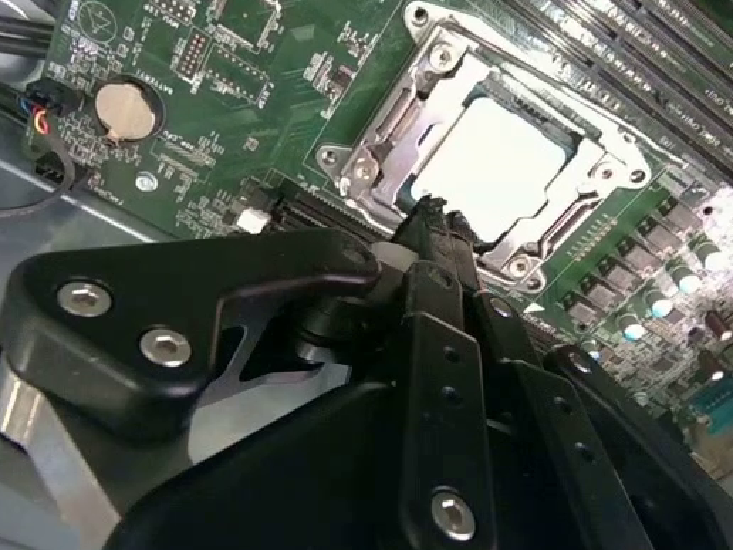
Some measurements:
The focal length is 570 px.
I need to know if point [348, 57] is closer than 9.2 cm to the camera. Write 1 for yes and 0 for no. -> 0
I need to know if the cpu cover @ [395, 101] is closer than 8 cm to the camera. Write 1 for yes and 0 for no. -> 0
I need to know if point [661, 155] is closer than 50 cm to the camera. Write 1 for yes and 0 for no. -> 1
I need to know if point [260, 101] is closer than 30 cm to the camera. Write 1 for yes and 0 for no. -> 1
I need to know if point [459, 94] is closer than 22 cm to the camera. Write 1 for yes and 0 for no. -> 1
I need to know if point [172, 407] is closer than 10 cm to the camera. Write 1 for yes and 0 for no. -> 1
